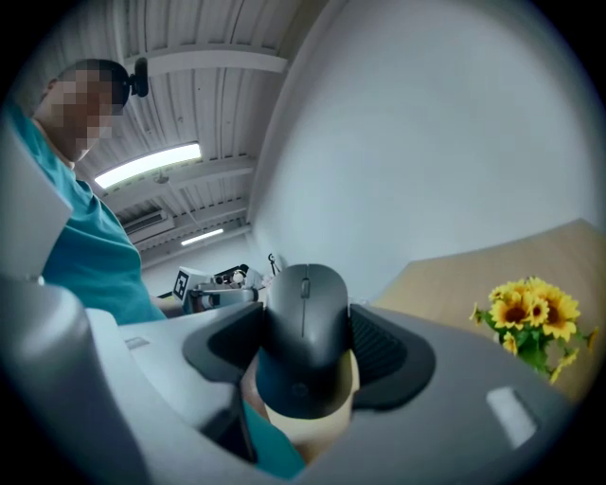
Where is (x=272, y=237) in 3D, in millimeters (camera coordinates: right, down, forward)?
(-675, -4, 3057)

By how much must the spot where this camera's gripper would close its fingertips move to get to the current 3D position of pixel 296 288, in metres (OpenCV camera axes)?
(0.003, -0.018, -0.012)

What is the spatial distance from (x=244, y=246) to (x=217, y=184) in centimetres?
289.7

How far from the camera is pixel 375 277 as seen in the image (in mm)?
1089

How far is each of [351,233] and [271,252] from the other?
9.096 feet

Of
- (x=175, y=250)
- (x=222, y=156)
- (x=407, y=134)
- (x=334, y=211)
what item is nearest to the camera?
(x=407, y=134)

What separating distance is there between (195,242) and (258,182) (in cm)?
343.6

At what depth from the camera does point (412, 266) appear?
0.70m

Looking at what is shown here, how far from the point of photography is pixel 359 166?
0.90 meters

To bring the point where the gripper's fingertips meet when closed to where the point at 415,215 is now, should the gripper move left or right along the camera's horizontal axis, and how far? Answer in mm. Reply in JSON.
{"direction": "right", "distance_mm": 656}

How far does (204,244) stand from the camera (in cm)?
423.6

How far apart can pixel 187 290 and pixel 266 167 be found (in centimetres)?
234.5

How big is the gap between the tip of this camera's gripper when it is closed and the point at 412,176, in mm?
899

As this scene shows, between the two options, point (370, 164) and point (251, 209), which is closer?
point (370, 164)

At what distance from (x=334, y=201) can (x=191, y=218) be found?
12.221ft

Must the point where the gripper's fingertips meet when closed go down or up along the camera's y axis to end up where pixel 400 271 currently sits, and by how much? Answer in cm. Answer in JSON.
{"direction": "down", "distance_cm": 18.6}

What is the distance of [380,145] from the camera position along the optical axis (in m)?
0.72

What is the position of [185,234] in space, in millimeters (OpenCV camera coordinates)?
(-4168, -106, 4172)

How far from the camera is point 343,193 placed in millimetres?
1109

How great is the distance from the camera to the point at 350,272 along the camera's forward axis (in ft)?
4.38

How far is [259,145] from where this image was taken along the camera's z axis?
1.89 metres

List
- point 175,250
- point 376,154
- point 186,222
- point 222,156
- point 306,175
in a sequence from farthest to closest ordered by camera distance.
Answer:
point 175,250 → point 186,222 → point 222,156 → point 306,175 → point 376,154

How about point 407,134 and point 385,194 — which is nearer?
point 407,134

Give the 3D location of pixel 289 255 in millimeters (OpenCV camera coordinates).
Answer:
(-253, 326, 2571)

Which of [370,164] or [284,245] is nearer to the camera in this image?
[370,164]

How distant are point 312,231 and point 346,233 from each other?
51.4 cm

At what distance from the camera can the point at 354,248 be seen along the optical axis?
1199 mm
